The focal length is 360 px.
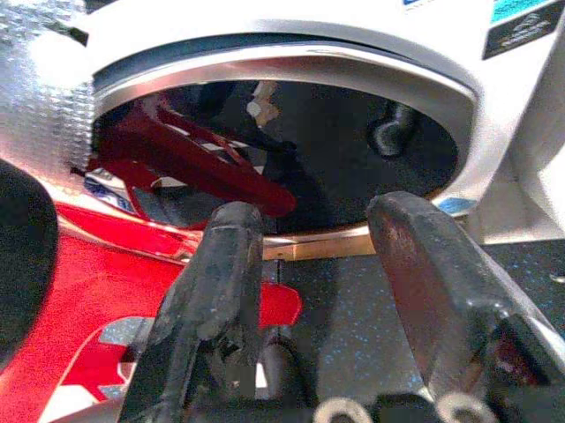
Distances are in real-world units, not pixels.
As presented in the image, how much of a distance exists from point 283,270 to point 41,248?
464 millimetres

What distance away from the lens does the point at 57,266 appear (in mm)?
305

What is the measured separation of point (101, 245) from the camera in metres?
0.35

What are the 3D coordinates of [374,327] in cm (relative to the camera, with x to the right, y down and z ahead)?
(15.5, 20.6, 59.6)

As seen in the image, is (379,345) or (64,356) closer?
(64,356)

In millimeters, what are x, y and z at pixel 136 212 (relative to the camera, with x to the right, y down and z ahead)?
(-248, 12, 593)

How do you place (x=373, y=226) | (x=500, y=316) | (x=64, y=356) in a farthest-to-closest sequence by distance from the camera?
(x=64, y=356)
(x=373, y=226)
(x=500, y=316)

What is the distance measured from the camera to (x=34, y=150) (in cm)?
29.7

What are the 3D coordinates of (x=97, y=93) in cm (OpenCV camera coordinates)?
(-13.9, -8.4, 26.2)

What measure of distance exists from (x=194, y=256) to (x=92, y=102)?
9.71 inches

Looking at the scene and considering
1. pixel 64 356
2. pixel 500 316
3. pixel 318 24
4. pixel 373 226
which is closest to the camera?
pixel 500 316

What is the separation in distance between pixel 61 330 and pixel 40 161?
0.15m

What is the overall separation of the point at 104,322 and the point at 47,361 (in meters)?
0.05

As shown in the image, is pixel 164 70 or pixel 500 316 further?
pixel 164 70

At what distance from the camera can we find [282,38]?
219 millimetres

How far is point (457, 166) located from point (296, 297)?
396 millimetres

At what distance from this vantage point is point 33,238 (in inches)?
11.29

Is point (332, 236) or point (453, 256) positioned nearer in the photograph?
point (453, 256)

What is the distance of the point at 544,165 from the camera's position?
394mm

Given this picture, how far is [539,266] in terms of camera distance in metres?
0.54

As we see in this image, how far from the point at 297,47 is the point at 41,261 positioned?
0.26 m

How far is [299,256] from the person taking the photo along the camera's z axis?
2.306 ft

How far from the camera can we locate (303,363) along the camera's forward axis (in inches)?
25.20
